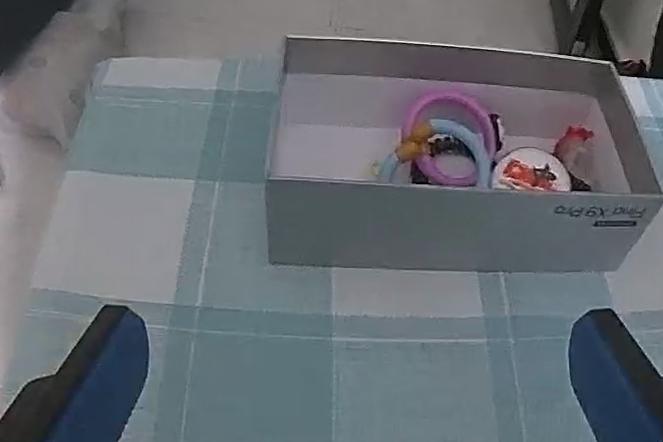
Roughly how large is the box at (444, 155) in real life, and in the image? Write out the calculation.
Physical span ≈ 19.8 cm
Edge pixels: (270, 150), (650, 162)
Apparent span = sqrt((650 - 270)^2 + (162 - 150)^2) = 380 px
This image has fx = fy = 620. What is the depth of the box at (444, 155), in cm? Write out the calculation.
Depth = focal length * physical span / apparent span = 620 * 19.8 / 380 = 32.3 cm
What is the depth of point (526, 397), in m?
0.25
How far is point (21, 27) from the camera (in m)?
0.81
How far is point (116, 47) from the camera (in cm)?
97.1
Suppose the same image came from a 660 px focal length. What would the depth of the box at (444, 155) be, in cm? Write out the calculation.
Depth = focal length * physical span / apparent span = 660 * 19.8 / 380 = 34.4 cm
